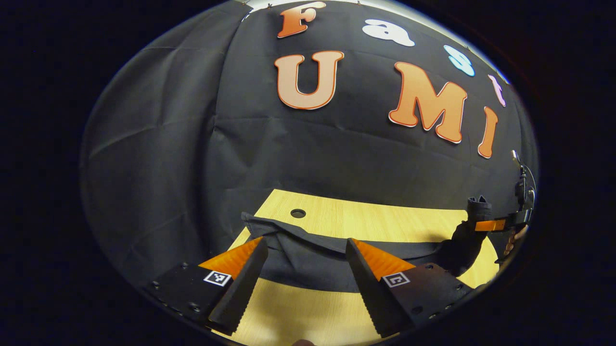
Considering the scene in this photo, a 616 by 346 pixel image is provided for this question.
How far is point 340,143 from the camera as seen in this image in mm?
591

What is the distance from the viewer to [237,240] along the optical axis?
37.8cm

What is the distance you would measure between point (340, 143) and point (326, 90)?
0.253 m

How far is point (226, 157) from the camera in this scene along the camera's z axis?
2.297 ft

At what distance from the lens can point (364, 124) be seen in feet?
1.754

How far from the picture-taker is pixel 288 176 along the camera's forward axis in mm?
709

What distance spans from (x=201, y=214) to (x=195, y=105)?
24.02 inches

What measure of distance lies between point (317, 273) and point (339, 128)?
553 mm

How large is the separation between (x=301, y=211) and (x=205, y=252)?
0.690m

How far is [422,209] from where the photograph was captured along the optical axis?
24.29 inches

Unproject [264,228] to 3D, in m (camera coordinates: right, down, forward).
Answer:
(-0.105, 0.146, 0.348)

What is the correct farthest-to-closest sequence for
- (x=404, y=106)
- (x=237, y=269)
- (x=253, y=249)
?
(x=404, y=106) > (x=253, y=249) > (x=237, y=269)

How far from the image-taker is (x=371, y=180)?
630 millimetres

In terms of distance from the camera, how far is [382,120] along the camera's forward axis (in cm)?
50.7

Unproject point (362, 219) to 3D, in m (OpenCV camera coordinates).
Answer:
(0.208, 0.186, 0.536)

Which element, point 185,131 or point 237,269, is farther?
point 185,131

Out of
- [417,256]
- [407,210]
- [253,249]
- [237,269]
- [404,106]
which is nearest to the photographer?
[237,269]

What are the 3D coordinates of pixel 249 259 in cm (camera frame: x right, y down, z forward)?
(-4.7, 7.7, 10.1)

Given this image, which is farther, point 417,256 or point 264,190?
point 264,190

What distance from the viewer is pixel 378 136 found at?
1.774 feet

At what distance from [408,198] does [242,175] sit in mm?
847

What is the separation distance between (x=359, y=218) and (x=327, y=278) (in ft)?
1.029

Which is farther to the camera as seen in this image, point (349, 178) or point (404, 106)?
point (349, 178)
